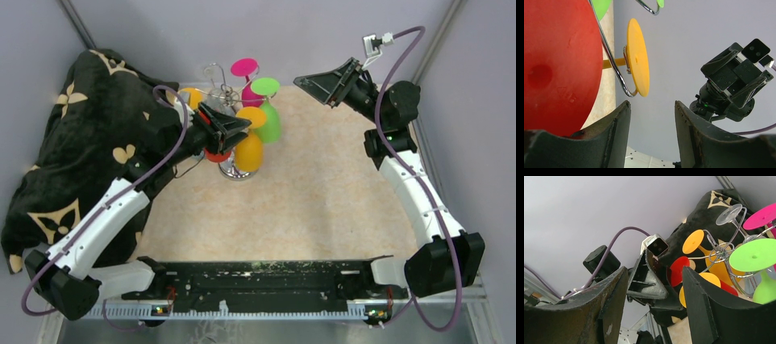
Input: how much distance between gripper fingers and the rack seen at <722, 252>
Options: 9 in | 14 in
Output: 9 in
